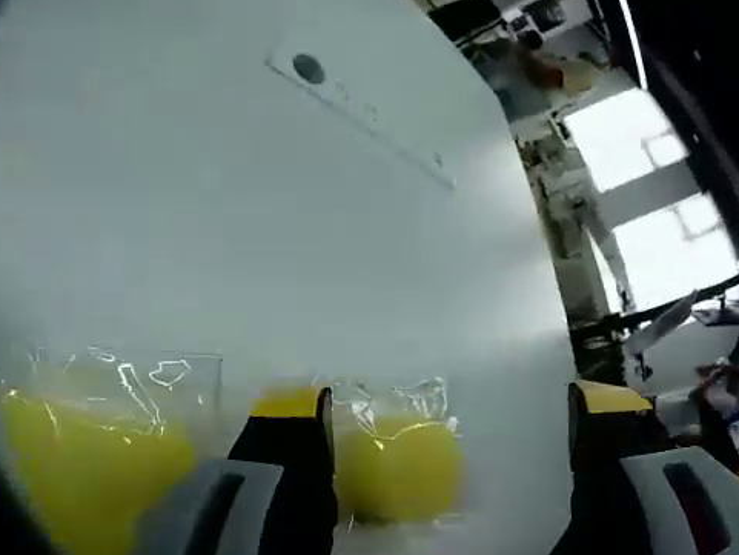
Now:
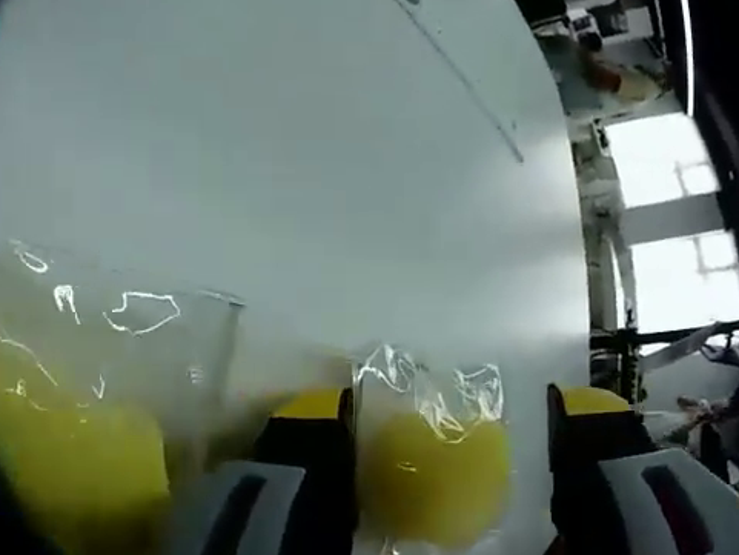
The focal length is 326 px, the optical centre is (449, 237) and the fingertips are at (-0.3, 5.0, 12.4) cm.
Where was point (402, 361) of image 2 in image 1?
[348, 385]
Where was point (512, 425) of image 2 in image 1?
[465, 425]
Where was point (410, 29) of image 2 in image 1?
[318, 107]
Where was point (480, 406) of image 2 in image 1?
[421, 411]
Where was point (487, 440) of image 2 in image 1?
[433, 439]
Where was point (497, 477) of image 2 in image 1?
[446, 465]
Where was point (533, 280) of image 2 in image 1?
[492, 295]
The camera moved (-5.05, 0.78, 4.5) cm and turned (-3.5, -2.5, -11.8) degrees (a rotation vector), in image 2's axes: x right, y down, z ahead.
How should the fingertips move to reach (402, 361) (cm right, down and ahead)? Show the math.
In image 1: (348, 385)
Lens distortion: too large to triangulate
Estimated depth ~ 15.8 cm
Right of the camera ~ -2.5 cm
Down from the camera ~ 6.4 cm
From the fingertips = (right, down, depth) - fingertips = (-2.5, 6.4, 15.8) - (-0.3, 5.0, 12.4) = (-2.2, 1.4, 3.4) cm
Is that point where the fingertips would close? no
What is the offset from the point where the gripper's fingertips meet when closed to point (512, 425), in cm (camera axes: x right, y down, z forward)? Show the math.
In image 1: (465, 425)
Lens distortion: too large to triangulate
Estimated depth ~ 26.0 cm
Right of the camera ~ 5.7 cm
Down from the camera ~ 17.2 cm
From the fingertips = (right, down, depth) - fingertips = (5.7, 17.2, 26.0) - (-0.3, 5.0, 12.4) = (6.0, 12.2, 13.6) cm
Is that point where the fingertips would close? no
